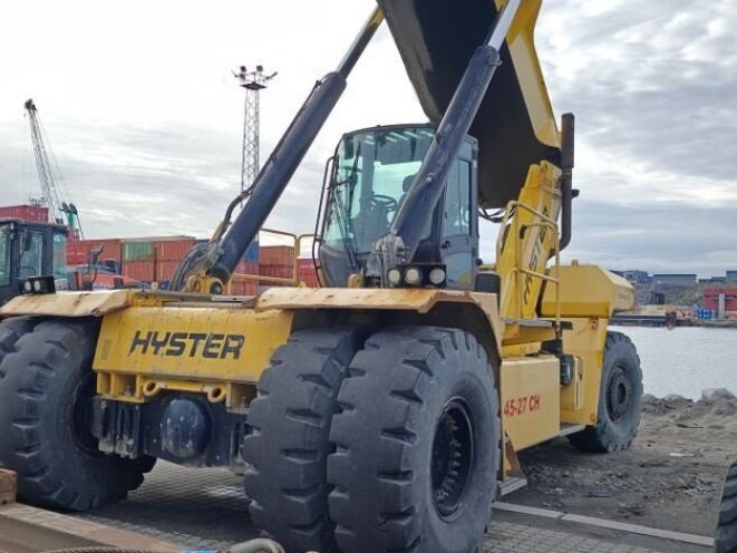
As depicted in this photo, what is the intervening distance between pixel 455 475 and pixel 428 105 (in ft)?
11.9

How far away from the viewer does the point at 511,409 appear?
5751 mm

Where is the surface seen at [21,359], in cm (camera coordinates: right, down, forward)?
(-211, 50, 490)

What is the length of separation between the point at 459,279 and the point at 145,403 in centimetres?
237

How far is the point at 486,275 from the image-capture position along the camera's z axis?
6276 millimetres

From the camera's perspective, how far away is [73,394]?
4978mm

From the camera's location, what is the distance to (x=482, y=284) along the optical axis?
6.25m

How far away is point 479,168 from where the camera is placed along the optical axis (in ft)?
25.8

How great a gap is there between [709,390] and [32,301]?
11.2 meters

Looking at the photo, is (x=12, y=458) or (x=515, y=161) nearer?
(x=12, y=458)

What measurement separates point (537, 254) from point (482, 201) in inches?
38.6

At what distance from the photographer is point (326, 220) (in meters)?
6.07

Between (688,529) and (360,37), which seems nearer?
(688,529)

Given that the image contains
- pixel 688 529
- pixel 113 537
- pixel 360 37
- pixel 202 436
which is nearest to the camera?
pixel 113 537

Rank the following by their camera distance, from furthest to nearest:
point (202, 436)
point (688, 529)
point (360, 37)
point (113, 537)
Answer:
point (360, 37), point (688, 529), point (202, 436), point (113, 537)

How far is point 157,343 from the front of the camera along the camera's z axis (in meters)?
4.81

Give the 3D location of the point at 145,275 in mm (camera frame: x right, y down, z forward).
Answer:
(-9784, -26, 35830)

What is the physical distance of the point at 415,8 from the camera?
21.0 feet

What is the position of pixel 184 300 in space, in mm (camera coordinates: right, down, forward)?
(-1235, 161, 5497)

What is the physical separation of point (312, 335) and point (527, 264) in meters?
3.33

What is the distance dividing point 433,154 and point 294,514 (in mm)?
2534

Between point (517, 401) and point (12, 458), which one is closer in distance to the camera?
point (12, 458)

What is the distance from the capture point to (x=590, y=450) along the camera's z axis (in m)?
8.51
